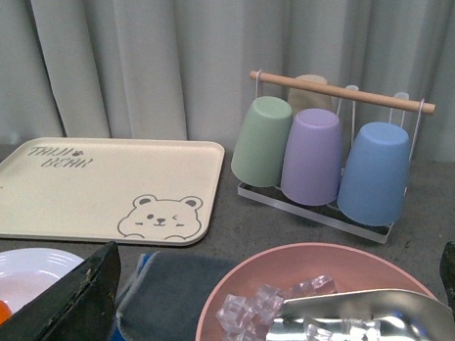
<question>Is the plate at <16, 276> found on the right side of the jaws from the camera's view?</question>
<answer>no</answer>
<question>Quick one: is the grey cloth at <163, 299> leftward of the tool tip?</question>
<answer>yes</answer>
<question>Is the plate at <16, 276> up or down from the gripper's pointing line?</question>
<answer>In the tool frame, pointing straight at the plate at <16, 276> requires the gripper to move down.</answer>
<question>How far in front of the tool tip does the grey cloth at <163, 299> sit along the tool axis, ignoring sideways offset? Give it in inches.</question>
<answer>8.5 inches from the fingertips.</answer>
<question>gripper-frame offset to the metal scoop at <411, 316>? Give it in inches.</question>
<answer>It's 4.8 inches right, 7.1 inches down and 4.8 inches forward in the gripper's frame.</answer>
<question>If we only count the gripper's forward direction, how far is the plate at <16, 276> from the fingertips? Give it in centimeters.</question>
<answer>24.3 centimeters along the approach axis.</answer>
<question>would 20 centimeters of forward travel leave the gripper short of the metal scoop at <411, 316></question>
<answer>no</answer>
